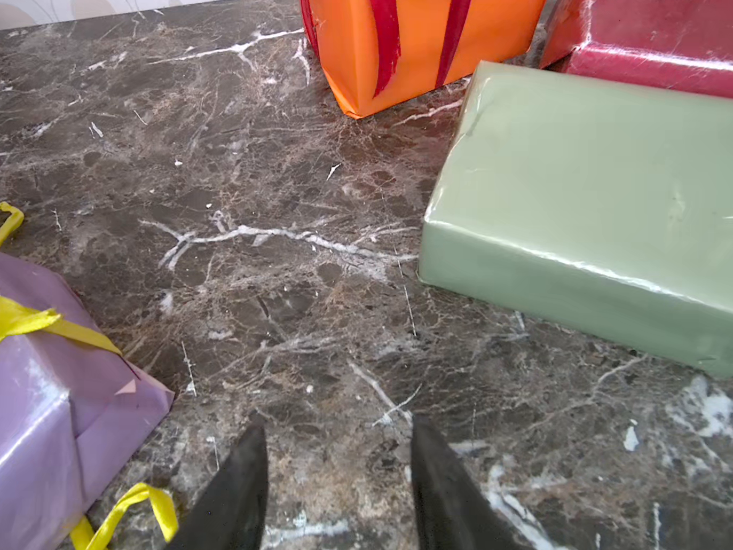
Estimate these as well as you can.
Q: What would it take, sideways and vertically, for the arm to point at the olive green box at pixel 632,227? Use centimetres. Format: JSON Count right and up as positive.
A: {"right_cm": 13.9, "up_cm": 1.4}
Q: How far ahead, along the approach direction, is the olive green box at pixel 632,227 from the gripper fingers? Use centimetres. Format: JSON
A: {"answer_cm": 9.3}
